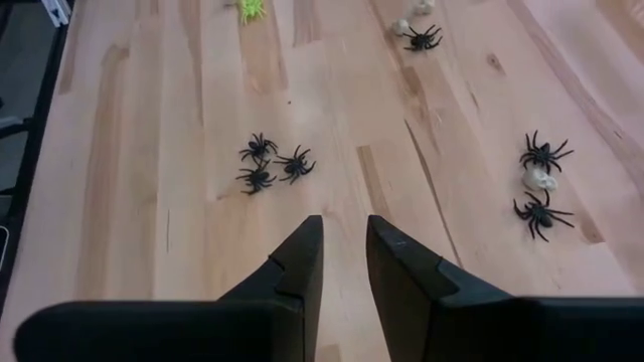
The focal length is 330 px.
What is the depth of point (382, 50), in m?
0.30
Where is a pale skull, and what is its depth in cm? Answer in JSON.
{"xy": [539, 180], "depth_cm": 21.9}
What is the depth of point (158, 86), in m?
0.34
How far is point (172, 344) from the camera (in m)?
0.04
